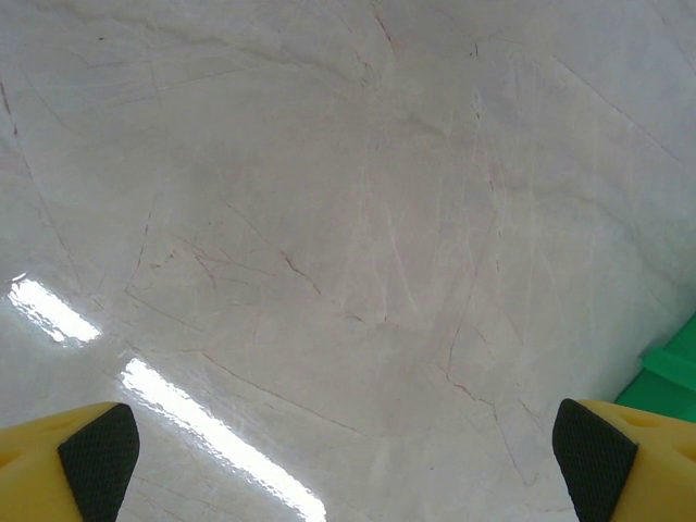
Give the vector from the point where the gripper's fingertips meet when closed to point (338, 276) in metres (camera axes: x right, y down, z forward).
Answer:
(-0.002, -0.029, 0.097)

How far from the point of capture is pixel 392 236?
7.57 inches

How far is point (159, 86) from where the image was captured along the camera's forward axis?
15.7 cm

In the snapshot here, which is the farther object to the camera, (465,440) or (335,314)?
(465,440)

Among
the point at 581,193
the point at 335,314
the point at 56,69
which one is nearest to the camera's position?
the point at 56,69

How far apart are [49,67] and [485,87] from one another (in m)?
0.172

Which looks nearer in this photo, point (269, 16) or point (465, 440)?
point (269, 16)

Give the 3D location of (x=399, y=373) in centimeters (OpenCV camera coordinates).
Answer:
(2.8, 5.4, 20.7)

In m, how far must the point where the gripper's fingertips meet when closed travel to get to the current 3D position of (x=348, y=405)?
0.115

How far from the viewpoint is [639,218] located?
0.746 feet

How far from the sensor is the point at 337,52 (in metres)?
0.171

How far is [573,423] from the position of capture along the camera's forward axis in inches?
3.36

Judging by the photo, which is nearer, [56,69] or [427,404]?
[56,69]

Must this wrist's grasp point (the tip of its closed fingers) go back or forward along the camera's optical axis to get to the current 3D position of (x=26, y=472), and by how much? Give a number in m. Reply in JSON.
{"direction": "back", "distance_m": 0.030}

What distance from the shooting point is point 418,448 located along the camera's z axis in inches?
8.60

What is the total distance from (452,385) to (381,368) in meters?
0.042

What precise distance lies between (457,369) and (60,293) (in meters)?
0.179

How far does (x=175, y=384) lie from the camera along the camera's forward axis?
179 millimetres

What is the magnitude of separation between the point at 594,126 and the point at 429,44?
3.78 inches

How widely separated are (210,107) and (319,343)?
0.355 ft

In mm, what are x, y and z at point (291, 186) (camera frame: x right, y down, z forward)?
(-21, -31, 176)

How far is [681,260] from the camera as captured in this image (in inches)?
9.49

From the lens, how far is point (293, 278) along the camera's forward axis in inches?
7.24

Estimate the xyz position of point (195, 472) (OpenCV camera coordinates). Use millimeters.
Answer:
(-65, 94, 189)

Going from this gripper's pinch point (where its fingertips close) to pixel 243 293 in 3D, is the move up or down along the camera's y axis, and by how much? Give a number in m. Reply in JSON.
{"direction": "up", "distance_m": 0.022}

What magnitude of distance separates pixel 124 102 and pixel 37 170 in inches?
1.54

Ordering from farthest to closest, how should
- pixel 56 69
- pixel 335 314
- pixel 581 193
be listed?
pixel 581 193 → pixel 335 314 → pixel 56 69
